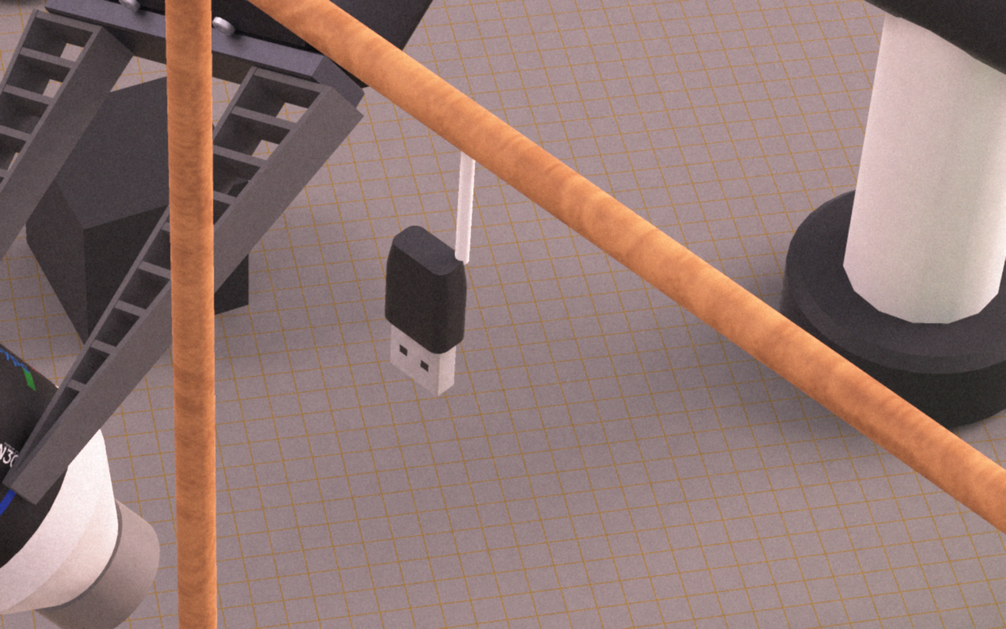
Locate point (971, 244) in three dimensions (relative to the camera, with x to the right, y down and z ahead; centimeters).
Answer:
(15.2, -2.3, 116.1)

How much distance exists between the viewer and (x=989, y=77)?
110.7cm

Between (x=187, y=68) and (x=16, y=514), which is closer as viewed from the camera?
(x=187, y=68)

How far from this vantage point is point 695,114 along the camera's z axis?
4.277 ft

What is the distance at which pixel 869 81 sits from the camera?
1321mm

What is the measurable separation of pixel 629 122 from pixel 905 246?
0.167 metres

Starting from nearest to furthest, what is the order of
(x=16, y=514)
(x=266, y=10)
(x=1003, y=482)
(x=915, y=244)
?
(x=1003, y=482) → (x=266, y=10) → (x=16, y=514) → (x=915, y=244)

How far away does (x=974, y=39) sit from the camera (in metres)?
1.081

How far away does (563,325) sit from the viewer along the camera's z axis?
1.225 m

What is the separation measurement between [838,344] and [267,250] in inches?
8.08

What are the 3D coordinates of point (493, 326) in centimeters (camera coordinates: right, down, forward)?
(-0.3, 0.4, 122.3)

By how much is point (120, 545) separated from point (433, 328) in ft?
0.560

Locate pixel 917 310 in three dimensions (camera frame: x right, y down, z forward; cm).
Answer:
(13.7, -0.1, 118.1)

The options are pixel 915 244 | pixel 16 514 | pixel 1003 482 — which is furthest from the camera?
pixel 915 244

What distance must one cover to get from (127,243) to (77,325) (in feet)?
0.151

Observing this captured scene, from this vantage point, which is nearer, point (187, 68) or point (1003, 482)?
point (1003, 482)

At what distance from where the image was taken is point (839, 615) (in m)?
1.140

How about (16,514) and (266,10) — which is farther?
(16,514)

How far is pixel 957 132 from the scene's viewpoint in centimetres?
112.4

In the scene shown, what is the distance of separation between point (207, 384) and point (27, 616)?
1.416 ft

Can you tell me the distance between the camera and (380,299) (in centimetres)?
122.9

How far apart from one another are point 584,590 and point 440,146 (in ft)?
0.693

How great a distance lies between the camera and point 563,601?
1138 mm
